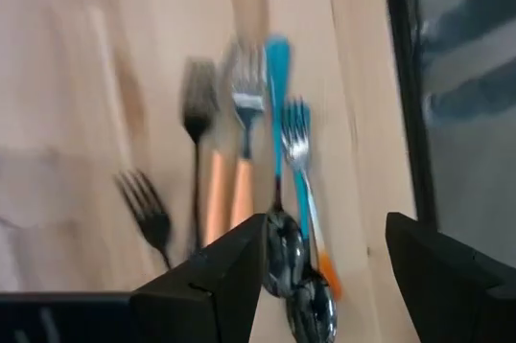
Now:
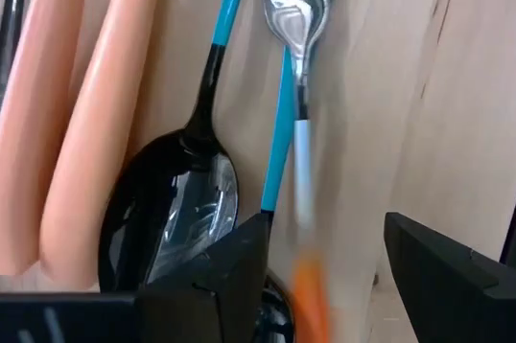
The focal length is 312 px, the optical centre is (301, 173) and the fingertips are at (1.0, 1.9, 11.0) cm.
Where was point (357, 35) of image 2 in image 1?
[325, 154]
